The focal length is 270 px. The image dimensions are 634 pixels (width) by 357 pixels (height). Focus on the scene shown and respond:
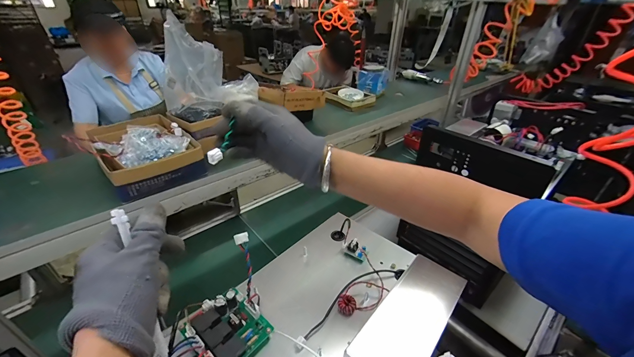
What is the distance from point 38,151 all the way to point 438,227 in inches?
55.69

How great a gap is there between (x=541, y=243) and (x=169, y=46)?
842 millimetres

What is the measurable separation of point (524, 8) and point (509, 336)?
4.014 ft

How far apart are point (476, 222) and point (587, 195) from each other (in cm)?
147.5

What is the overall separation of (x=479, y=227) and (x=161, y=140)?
640 mm

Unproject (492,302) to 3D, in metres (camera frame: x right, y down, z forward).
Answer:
(0.500, 0.354, 0.780)

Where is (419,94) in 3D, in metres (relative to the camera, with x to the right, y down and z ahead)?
(0.493, -0.400, 1.310)

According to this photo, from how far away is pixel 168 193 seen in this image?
1.898ft

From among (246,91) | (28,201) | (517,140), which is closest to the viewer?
(28,201)

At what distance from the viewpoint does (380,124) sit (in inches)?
38.65

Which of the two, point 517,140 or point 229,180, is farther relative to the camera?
point 517,140

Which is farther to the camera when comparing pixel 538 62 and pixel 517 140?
pixel 538 62

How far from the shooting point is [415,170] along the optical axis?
35.8 cm

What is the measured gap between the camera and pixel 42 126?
1.87 meters

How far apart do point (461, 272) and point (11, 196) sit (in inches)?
42.47

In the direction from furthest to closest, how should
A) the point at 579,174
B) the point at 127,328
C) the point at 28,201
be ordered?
the point at 579,174, the point at 28,201, the point at 127,328

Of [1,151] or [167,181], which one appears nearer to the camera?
[167,181]

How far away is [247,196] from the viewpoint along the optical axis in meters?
1.19

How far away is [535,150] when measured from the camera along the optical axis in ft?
3.01

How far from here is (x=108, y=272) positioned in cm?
21.5

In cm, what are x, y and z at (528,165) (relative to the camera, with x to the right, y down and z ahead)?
(45.4, -2.8, 58.6)

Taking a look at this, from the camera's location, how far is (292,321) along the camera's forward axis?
486mm

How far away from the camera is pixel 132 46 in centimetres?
121.4
